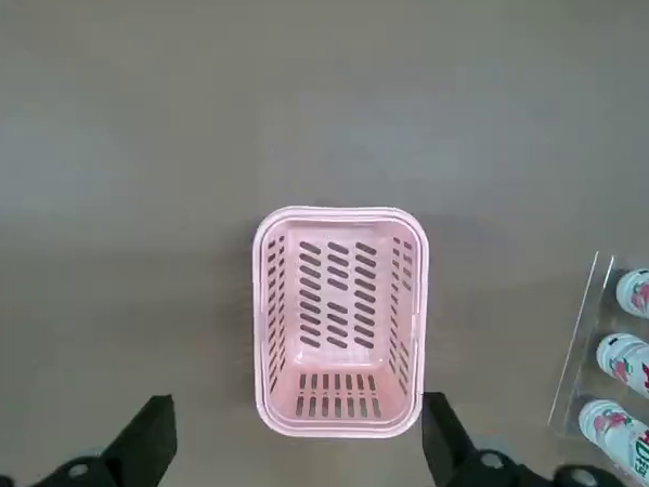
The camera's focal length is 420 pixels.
farther item, the point at x=533, y=207 vs the point at x=607, y=478 ... The point at x=533, y=207.
the point at x=163, y=195 distance to camera ... 623 millimeters.
the point at x=109, y=170 camera depth ... 619 millimeters.
Distance (the point at x=163, y=195, the point at x=207, y=9) ... 271 millimeters.
